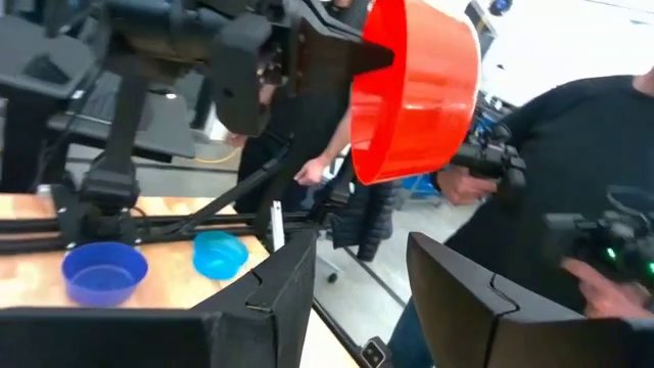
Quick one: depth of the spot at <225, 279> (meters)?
0.693

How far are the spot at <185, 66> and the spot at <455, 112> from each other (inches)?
8.7

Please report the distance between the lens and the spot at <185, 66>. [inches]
10.8

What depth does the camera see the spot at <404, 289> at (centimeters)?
242.0

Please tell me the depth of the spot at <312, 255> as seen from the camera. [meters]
0.091

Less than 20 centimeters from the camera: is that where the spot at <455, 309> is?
Yes.

